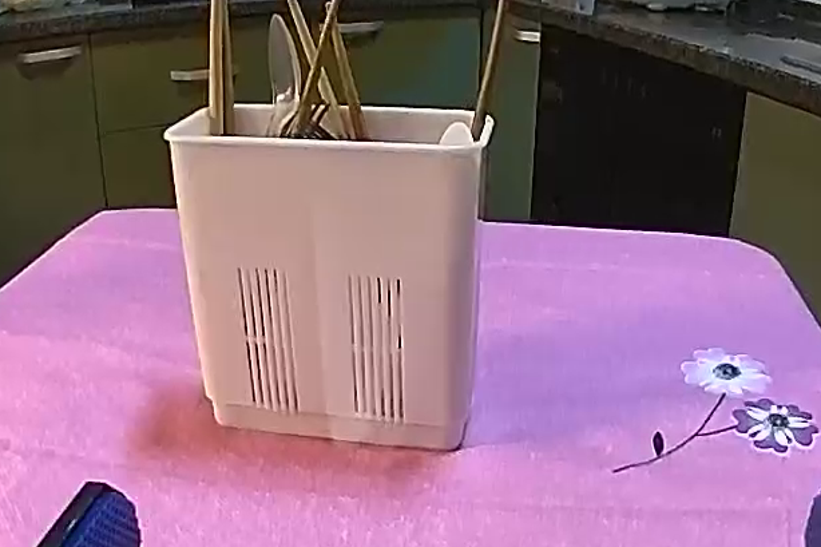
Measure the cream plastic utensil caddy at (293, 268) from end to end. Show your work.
Real size: about 13.8 cm
Edge pixels: (185, 261), (476, 281)
Apparent size = sqrt((476 - 185)^2 + (281 - 261)^2) = 292 px
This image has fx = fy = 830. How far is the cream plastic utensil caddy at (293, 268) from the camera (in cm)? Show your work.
Depth = focal length * real size / apparent size = 830 * 13.8 / 292 = 39.2 cm
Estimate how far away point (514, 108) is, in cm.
176.4
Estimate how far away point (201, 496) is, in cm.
36.7
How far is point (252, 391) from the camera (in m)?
0.404
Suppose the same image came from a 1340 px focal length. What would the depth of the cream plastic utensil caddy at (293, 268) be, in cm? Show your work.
Depth = focal length * real size / apparent size = 1340 * 13.8 / 292 = 63.3 cm
